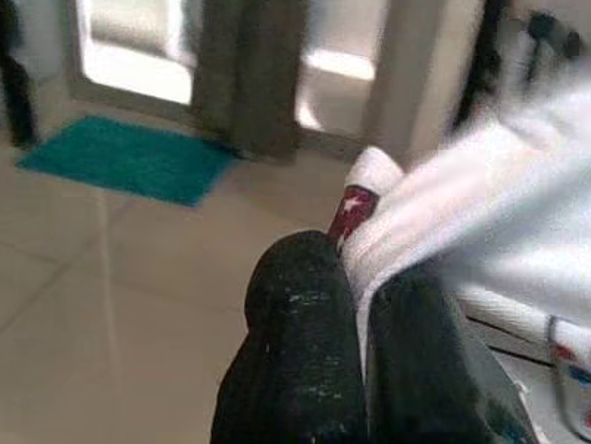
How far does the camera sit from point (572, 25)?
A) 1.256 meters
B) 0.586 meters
B)
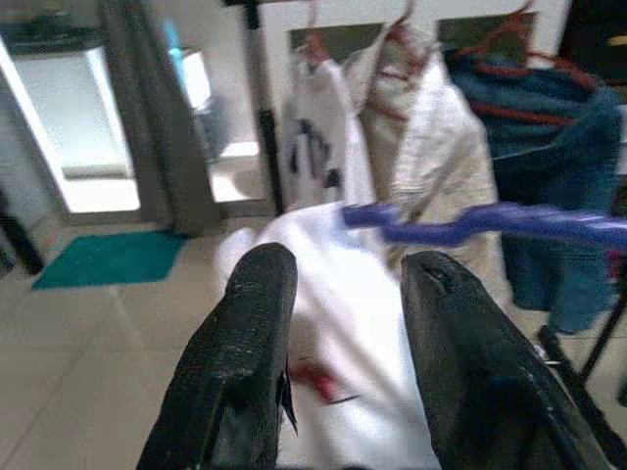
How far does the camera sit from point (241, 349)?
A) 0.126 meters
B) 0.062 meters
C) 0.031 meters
B)
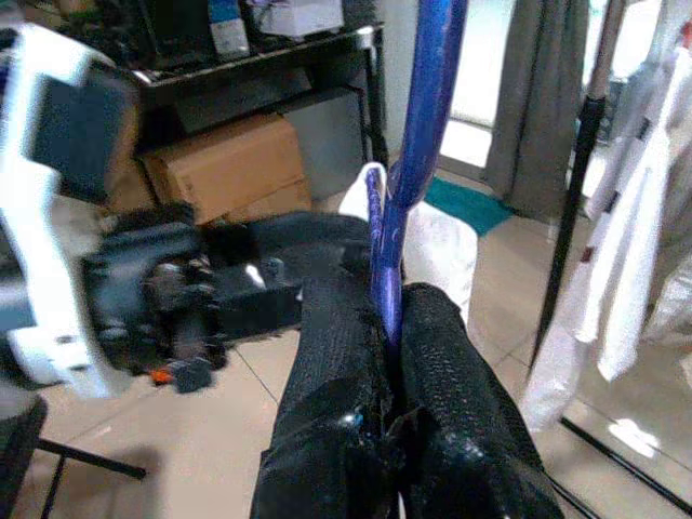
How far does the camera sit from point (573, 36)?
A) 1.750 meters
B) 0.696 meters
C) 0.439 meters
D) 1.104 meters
D)
